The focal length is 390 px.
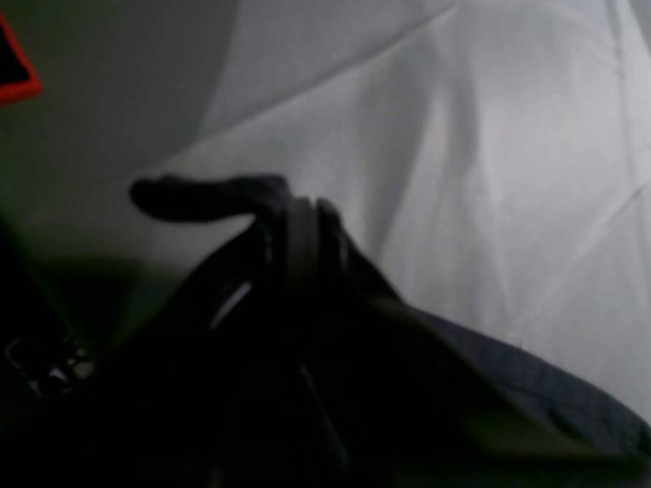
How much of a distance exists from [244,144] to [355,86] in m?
0.100

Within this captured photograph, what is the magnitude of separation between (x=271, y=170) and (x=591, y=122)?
0.363m

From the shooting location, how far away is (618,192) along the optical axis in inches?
16.81

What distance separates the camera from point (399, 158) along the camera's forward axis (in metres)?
0.293

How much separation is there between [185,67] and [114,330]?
0.154 m

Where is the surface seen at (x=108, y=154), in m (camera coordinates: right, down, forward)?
(-0.114, -0.047, 0.197)

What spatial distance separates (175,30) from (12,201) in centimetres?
13.3

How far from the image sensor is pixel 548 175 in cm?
37.5

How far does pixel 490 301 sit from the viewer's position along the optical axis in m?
0.314

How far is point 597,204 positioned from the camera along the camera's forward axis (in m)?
0.405

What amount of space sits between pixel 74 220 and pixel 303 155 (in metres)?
0.138

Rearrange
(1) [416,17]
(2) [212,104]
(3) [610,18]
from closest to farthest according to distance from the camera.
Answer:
(2) [212,104] < (1) [416,17] < (3) [610,18]

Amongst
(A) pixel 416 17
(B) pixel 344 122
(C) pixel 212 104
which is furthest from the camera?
(A) pixel 416 17

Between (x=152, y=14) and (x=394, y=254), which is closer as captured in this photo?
(x=152, y=14)

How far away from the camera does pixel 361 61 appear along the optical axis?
29.1 centimetres

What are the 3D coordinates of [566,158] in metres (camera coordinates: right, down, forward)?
(0.225, -0.081, 0.393)

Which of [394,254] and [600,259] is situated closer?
[394,254]

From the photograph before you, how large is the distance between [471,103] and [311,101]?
6.01 inches

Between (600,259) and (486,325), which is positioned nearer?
(486,325)

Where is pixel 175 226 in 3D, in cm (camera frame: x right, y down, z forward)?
(-8.2, -1.0, 20.7)

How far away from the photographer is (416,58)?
1.044 feet

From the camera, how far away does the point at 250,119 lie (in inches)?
9.45

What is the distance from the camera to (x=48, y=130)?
0.605 feet
